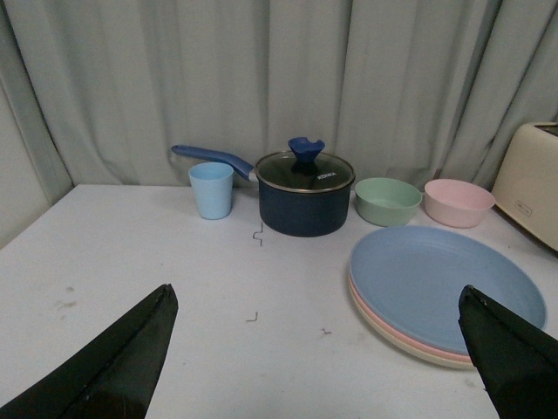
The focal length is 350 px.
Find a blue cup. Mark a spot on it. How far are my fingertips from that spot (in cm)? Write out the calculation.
Where the fingertips would meet: pixel (309, 288), depth ≈ 10.2 cm
Blue cup: pixel (210, 178), depth ≈ 63.3 cm
Forward = object depth - fingertip depth = 63.3 - 10.2 = 53.1 cm
Right of the fingertips ≈ -13.3 cm
Down from the fingertips ≈ -8.7 cm
Straight-line distance = sqrt(forward^2 + right^2 + down^2) = sqrt(53.1^2 + (-13.3)^2 + (-8.7)^2) = 55.4 cm
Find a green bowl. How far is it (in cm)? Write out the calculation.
Location: (394, 209)
Opposite edges: (356, 202), (420, 202)
Size in the image = 420 - 356 = 64 px
True size ≈ 11.2 cm
Distance from the camera = focal length * true size / size in the image = 350 * 11.2 / 64 = 61.2 cm
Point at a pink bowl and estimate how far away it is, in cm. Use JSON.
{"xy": [466, 200], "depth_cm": 66.6}
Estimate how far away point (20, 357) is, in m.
0.376
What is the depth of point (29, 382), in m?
0.351
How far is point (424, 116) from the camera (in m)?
0.622
